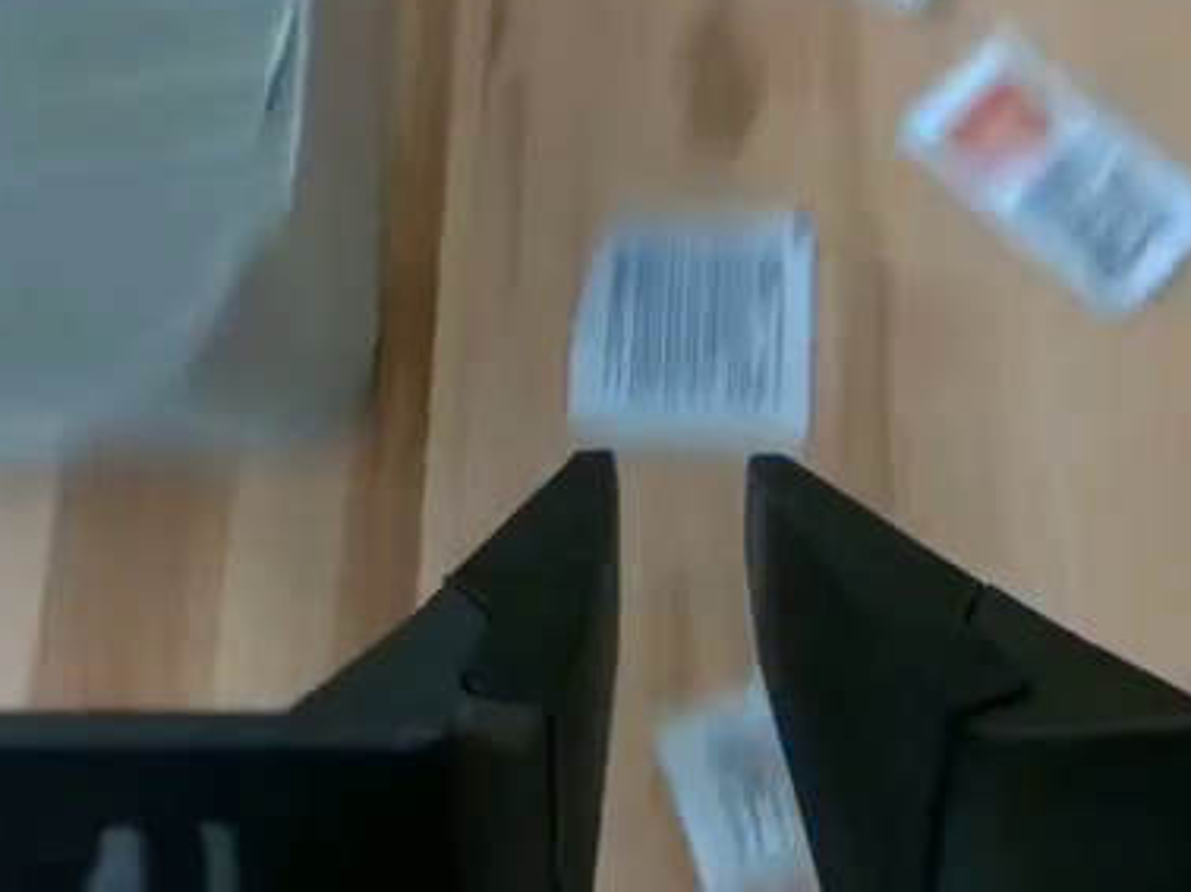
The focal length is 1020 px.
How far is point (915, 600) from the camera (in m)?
0.073
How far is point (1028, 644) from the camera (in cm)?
6.7
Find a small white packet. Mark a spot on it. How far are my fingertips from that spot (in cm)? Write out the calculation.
Where the fingertips would meet: at (694, 510), depth: about 11.0 cm
Small white packet: at (1028, 149), depth: about 21.9 cm
Ahead = object depth - fingertip depth = 21.9 - 11.0 = 10.9 cm
Right of the fingertips: about 8.2 cm
Down from the fingertips: about -5.8 cm
Straight-line distance = sqrt(ahead^2 + right^2 + down^2) = sqrt(10.9^2 + 8.2^2 + (-5.8)^2) = 14.8 cm
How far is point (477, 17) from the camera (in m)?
0.250
